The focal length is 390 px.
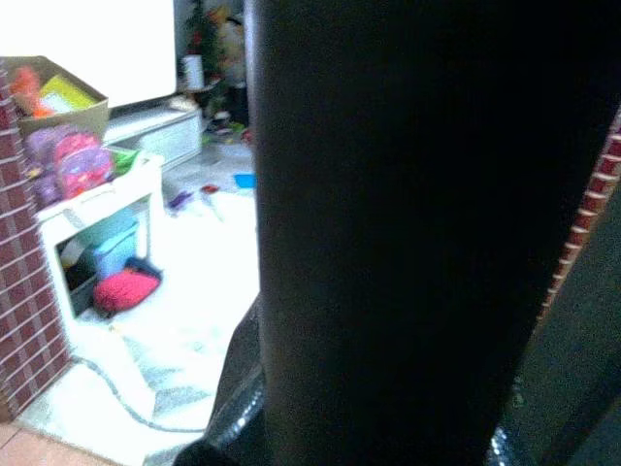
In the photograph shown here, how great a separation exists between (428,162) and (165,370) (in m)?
1.10

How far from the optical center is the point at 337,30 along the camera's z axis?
52mm

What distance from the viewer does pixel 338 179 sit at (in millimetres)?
59

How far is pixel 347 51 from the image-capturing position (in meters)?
0.05

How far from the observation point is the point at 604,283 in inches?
16.09

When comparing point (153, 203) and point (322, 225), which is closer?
point (322, 225)

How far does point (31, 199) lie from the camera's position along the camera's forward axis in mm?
781

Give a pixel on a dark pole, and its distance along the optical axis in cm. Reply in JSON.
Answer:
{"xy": [387, 233], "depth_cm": 6.0}

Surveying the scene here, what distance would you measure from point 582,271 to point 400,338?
0.45 metres

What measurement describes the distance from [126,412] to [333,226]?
103.1 cm

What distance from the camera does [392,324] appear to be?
6.1cm

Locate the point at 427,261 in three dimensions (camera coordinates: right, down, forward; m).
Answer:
(0.018, 0.005, 0.060)

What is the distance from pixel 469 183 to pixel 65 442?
1045 millimetres

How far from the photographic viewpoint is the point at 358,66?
0.05 metres

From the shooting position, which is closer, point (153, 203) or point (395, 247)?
point (395, 247)

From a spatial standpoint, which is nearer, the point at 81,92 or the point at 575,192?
the point at 575,192

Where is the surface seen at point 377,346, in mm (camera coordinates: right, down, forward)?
(11, 18, 61)

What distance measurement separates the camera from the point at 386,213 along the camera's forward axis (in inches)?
2.37
